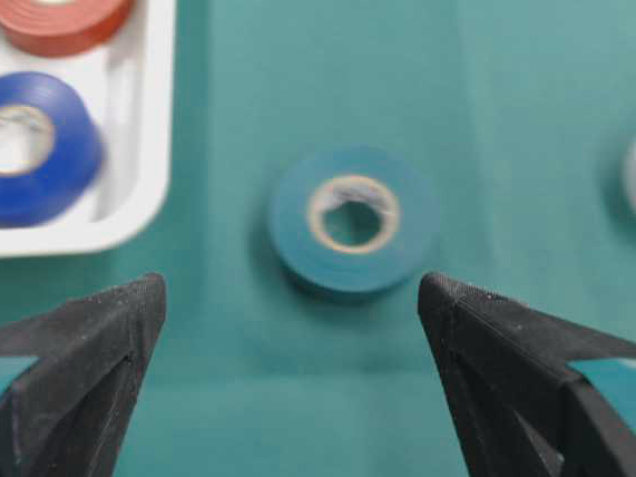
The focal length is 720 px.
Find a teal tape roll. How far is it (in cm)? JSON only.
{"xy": [364, 177], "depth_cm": 31.8}
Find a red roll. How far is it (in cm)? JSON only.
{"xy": [52, 28], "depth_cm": 35.1}
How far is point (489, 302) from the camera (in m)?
0.14
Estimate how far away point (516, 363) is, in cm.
11.1
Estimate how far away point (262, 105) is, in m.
0.36
